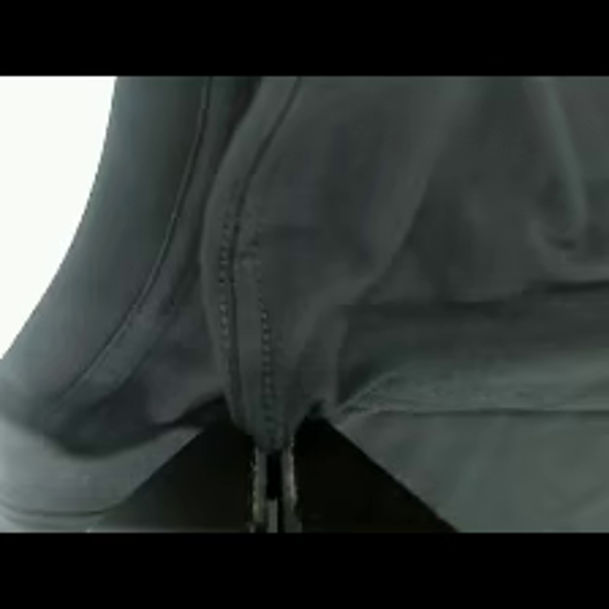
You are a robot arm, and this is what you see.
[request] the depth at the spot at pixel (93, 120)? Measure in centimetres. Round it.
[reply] The spot at pixel (93, 120) sits about 15 centimetres away.
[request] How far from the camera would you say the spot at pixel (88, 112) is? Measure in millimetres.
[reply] 151 millimetres.
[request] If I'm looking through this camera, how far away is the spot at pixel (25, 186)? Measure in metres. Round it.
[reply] The camera is 0.15 metres from the spot at pixel (25, 186).
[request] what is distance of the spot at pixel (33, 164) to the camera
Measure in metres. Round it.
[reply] Its depth is about 0.15 metres.
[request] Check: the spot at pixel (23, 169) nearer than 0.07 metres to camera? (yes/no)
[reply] no
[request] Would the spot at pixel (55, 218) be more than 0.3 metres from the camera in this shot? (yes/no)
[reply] no
